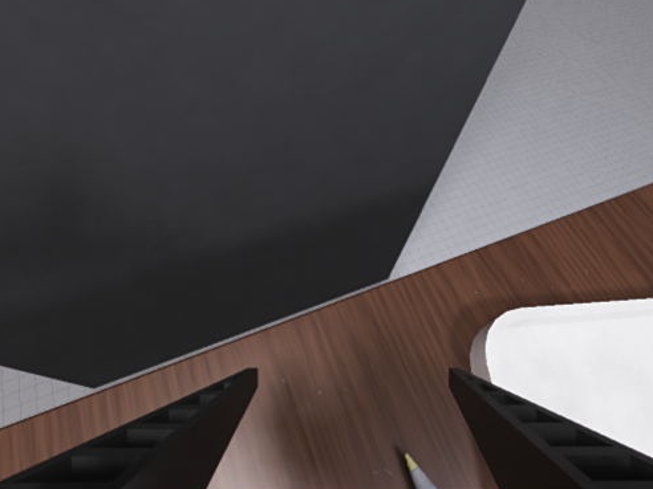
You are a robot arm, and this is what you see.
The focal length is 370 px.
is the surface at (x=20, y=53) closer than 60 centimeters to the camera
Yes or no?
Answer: yes
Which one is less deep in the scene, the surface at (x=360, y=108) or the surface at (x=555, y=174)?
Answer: the surface at (x=360, y=108)
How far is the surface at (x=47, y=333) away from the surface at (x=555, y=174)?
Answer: approx. 182.3 centimeters
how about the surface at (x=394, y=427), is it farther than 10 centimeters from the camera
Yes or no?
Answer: yes
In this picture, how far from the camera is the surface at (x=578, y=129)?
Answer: approx. 171.9 centimeters
